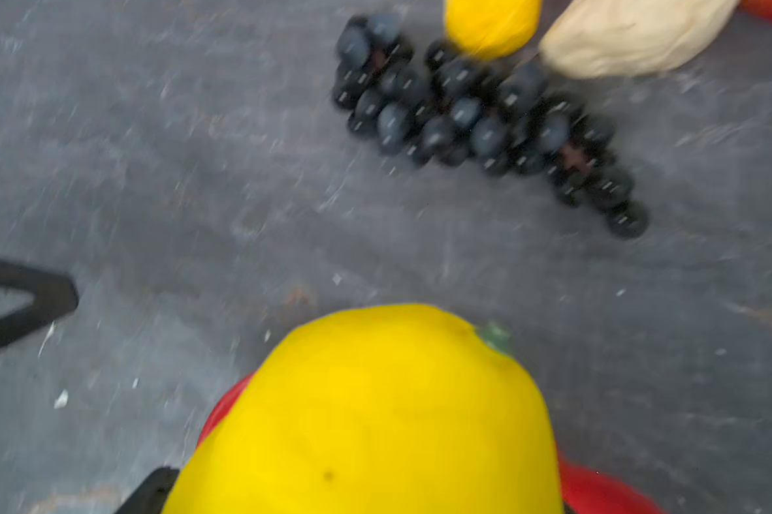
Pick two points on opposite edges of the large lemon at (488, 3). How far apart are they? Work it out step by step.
Physical size ~ 5.2 cm
Endpoints: (445, 3), (541, 3)
Size in pixels = 541 - 445 = 96 px
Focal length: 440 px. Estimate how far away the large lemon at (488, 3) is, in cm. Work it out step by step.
Distance from the camera = focal length * physical size / size in pixels = 440 * 5.2 / 96 = 23.8 cm
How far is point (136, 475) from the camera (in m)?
0.263
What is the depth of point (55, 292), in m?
0.173
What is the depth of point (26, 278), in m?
0.168
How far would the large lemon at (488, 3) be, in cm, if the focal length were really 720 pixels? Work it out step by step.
Distance from the camera = focal length * physical size / size in pixels = 720 * 5.2 / 96 = 39.0 cm
